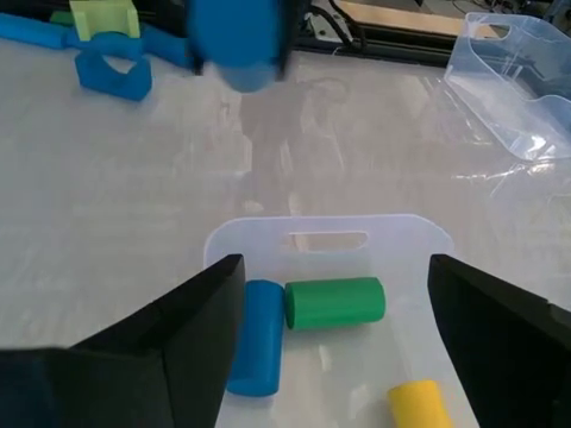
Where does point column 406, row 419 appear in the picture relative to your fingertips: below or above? below
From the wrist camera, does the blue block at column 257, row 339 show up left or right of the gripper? left
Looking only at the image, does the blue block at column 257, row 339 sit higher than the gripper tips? no
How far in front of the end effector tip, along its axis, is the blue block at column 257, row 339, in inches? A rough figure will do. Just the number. 3
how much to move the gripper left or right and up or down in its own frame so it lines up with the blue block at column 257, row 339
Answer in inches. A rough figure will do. left 1, then down 3
